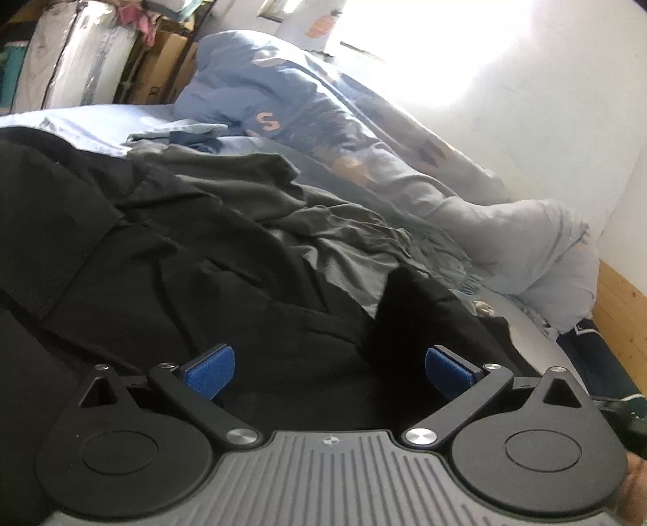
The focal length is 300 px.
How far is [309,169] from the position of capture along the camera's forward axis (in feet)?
1.97

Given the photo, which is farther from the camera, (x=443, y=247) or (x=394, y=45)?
(x=394, y=45)

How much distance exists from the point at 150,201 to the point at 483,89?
1.39 metres

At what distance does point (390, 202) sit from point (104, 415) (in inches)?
25.04

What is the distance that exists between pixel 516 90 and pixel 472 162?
2.100 ft

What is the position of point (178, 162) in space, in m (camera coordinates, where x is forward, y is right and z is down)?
(0.296, -0.179, -0.134)

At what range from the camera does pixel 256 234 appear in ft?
0.84

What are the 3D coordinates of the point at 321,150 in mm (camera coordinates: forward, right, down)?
(619, -29, -280)

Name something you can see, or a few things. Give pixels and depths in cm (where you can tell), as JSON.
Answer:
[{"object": "grey-green garment", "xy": [308, 226], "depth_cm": 38.0}, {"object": "black garment", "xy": [170, 275]}, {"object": "pale blue duvet", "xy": [404, 162]}]

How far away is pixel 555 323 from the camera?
0.82 metres

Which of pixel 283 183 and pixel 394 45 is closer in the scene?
pixel 283 183

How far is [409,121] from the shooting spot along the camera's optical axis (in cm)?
78.5

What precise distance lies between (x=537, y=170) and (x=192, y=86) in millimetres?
1412

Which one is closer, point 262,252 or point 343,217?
point 262,252

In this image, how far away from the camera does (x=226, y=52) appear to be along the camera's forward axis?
0.65 metres

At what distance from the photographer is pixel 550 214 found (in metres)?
0.74

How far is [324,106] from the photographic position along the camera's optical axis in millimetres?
619

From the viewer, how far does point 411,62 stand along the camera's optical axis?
3.510 feet
